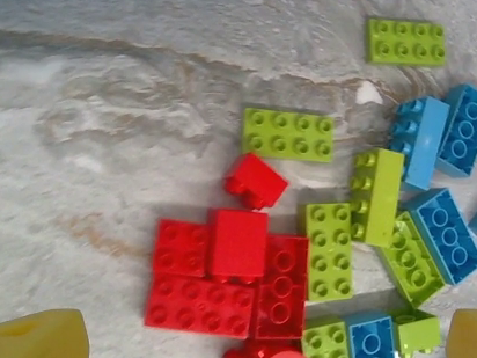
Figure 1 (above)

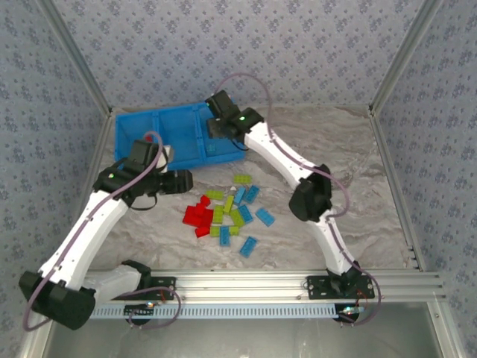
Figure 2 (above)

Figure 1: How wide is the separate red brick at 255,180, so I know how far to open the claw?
33 mm
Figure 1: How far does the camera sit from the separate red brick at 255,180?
276 mm
